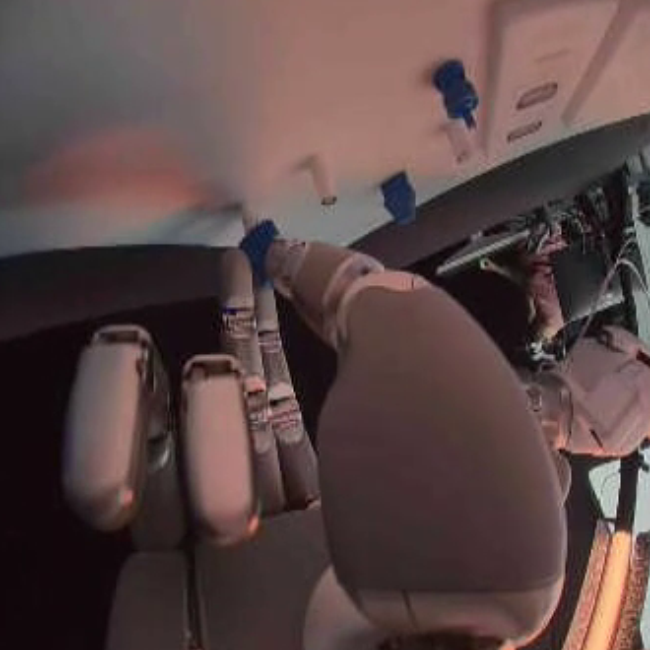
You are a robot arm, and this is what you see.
What's the camera's distance to the point at (286, 229)? Roughly is fine. Say it as you would aloud.
eighteen centimetres
dist the point at (245, 178) to the point at (286, 229)? Roughly is fine. Say it as you would aloud.
seven centimetres
Which of the point at (154, 178) or the point at (296, 144) is the shorter distance from the camera?
the point at (154, 178)
Range to the point at (245, 178)? Roughly is fine. Say it as you would aloud.
eleven centimetres
Judging from the image, how far is the point at (154, 178) from the point at (554, 235)? Roughly is fine. Say it as you would aloud.
one hundred forty-two centimetres
Does the point at (166, 209) sit beyond the 4 centimetres mark from the camera?
yep
